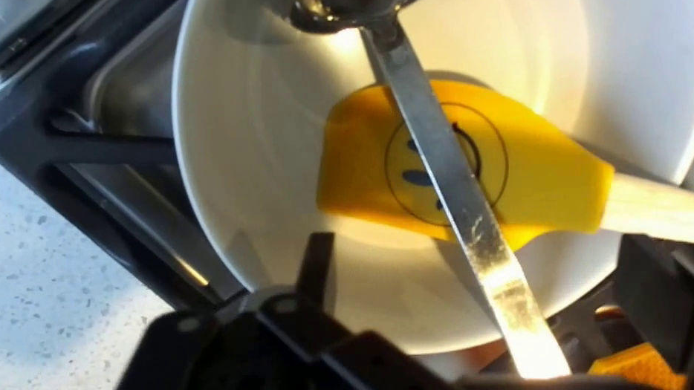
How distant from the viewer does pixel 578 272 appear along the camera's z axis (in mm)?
207

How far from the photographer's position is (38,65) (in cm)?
22.3

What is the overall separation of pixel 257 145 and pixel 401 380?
134 mm

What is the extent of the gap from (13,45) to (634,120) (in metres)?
0.24

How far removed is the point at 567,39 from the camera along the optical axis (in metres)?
0.21

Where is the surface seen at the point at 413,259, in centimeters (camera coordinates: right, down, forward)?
(2.9, 2.9, 23.9)

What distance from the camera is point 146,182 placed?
27.3cm

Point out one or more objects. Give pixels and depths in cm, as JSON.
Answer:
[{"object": "serving spoon", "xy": [432, 130], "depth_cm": 19.8}, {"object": "steel ladle", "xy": [449, 163], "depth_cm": 19.7}]

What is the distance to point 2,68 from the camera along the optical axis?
22.8 centimetres

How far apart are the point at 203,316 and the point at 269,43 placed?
0.380 ft

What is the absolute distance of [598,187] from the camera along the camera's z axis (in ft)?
0.59

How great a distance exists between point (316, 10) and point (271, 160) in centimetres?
5.9

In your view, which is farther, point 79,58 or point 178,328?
point 79,58

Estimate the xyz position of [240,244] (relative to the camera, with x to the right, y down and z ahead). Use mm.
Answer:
(-35, 17, 184)

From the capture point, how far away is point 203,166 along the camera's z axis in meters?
0.17

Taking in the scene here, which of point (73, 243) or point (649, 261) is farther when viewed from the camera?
point (73, 243)

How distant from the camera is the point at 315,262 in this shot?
13.7 cm

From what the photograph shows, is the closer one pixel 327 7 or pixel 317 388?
pixel 317 388
